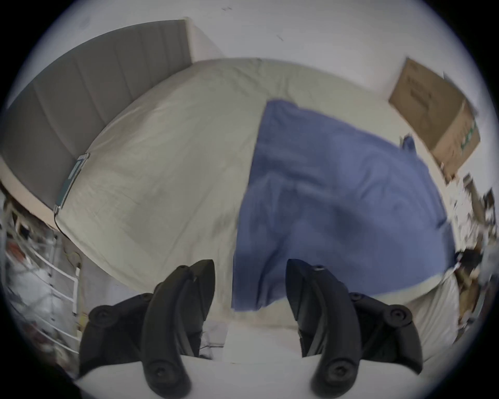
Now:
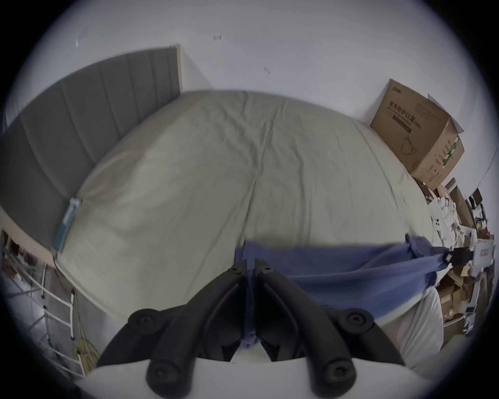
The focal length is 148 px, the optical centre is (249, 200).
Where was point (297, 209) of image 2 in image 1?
[318, 145]
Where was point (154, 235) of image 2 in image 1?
[158, 165]
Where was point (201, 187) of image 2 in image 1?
[214, 123]
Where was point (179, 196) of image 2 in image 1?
[189, 130]
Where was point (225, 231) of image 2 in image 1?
[238, 157]
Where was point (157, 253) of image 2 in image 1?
[158, 182]
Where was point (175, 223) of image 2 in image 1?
[182, 152]
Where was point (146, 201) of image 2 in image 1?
[154, 139]
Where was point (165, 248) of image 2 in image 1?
[168, 176]
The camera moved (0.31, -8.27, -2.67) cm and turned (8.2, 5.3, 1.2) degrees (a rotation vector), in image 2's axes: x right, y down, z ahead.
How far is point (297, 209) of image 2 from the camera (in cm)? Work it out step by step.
In image 1: (318, 145)
Lens distortion: too large to triangulate
Estimated depth ≈ 28.1 cm
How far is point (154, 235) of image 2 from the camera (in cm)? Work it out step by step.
In image 1: (158, 165)
Lens distortion: too large to triangulate
Estimated depth ≈ 21.6 cm
